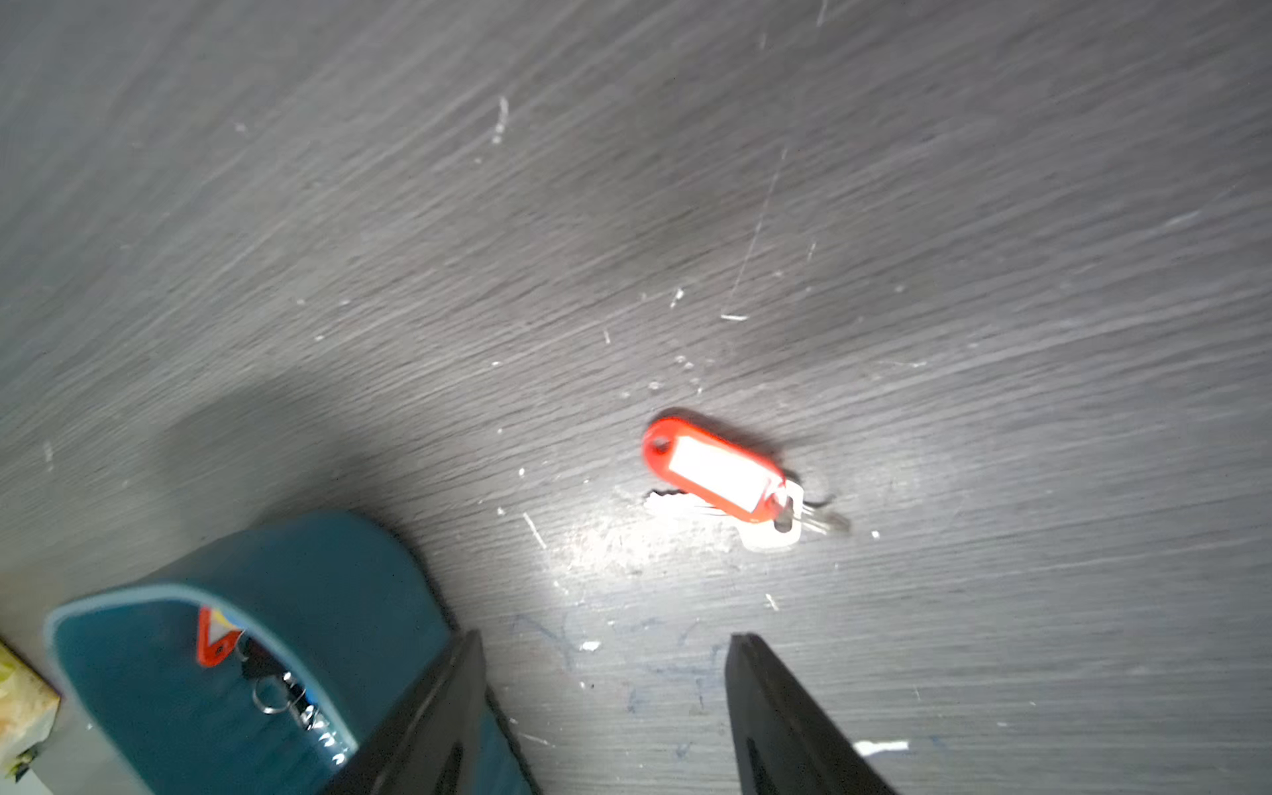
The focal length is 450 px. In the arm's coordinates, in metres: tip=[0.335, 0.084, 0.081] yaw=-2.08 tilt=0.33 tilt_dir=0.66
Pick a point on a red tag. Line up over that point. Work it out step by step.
Red tag: pixel (709, 468)
Where the gripper would land: (676, 491)
Gap right in the image ≈ 0.010 m
Gap up in the image ≈ 0.010 m
Image right, in the arm's axes = (cos(yaw), sin(yaw)) = (cos(-2.08), sin(-2.08)) = (-0.487, -0.873)
Image up, in the arm's axes = (-sin(yaw), cos(yaw)) = (0.873, -0.487)
Move = gap right · image right + gap up · image up = 0.010 · (-0.487, -0.873) + 0.010 · (0.873, -0.487) = (0.004, -0.014) m
Target = tip + move = (0.335, 0.084) + (0.004, -0.014) = (0.339, 0.070) m
Distance to move = √(0.004² + (-0.014)²) = 0.015 m
Lined up to begin with (within 0.02 m)? 0.015 < 0.02, so yes
